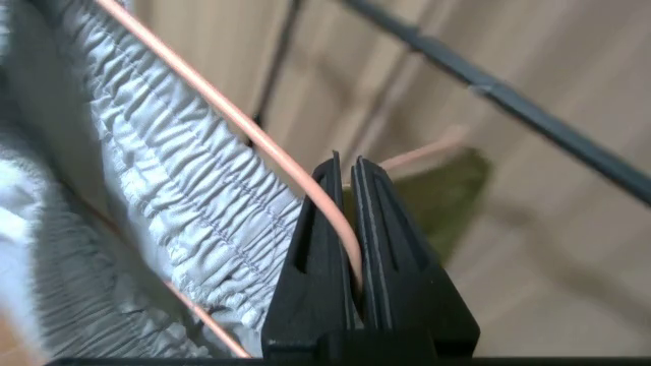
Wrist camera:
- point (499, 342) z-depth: 29.6 in
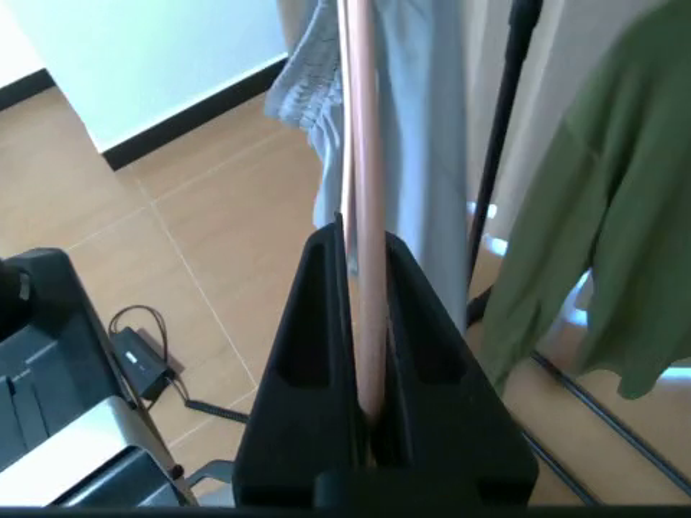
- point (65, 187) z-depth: 66.6 in
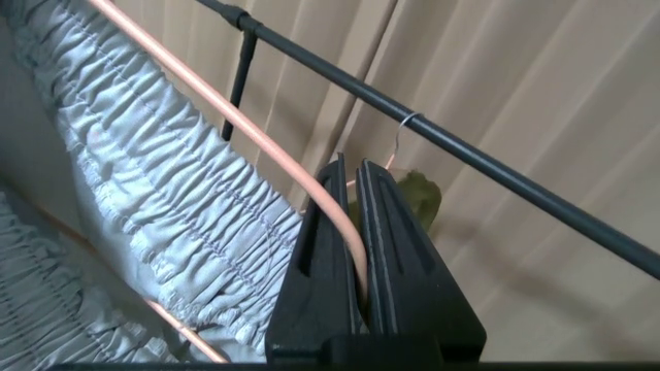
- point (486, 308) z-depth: 27.9 in
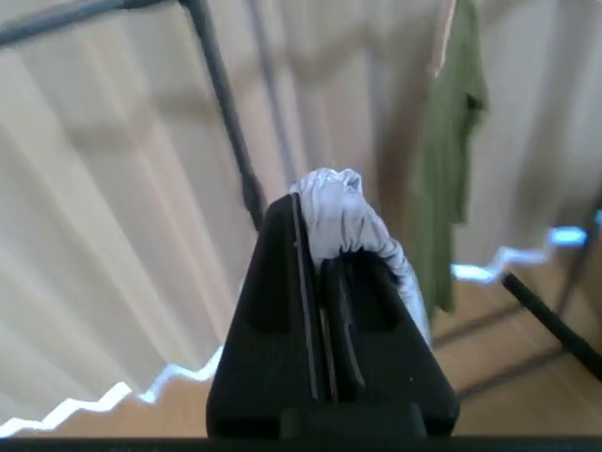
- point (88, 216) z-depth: 31.0 in
